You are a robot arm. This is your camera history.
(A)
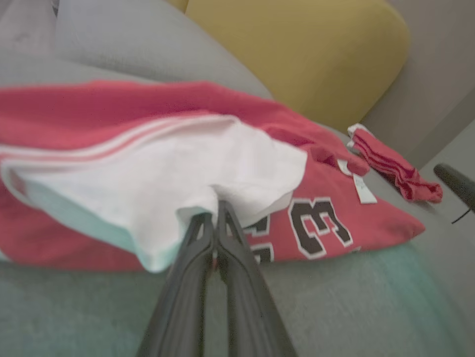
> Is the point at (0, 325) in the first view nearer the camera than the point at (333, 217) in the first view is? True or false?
True
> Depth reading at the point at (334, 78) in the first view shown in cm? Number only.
69.6
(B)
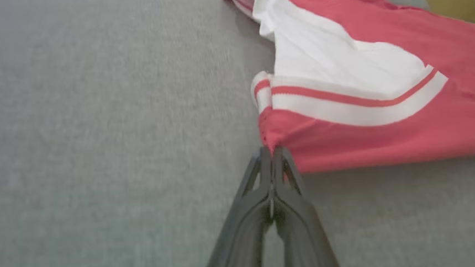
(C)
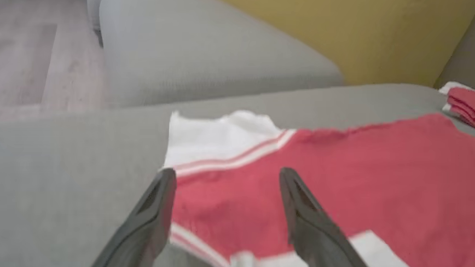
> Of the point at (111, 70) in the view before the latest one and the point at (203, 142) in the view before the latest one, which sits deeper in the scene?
point at (111, 70) in the view before the latest one
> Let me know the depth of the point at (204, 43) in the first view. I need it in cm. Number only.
73.8
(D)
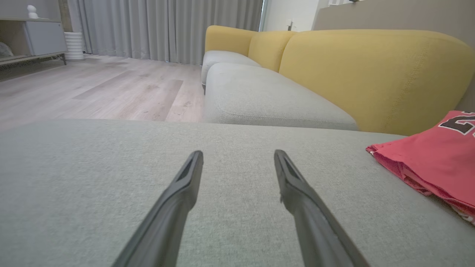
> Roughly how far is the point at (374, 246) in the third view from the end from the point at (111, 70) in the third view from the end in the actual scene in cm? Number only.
16.7
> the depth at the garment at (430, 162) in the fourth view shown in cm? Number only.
26.4
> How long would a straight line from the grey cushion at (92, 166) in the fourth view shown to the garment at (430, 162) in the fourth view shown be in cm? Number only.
47.7
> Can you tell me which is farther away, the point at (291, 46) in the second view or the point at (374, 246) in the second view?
point at (291, 46) in the second view
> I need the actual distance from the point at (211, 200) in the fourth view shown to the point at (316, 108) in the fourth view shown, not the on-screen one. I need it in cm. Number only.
58.9
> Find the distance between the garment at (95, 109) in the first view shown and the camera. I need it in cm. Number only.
13.3
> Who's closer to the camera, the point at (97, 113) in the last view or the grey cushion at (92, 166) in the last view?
grey cushion at (92, 166) in the last view
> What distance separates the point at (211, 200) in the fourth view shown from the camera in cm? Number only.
19.1
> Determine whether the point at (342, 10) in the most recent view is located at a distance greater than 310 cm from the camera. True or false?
False
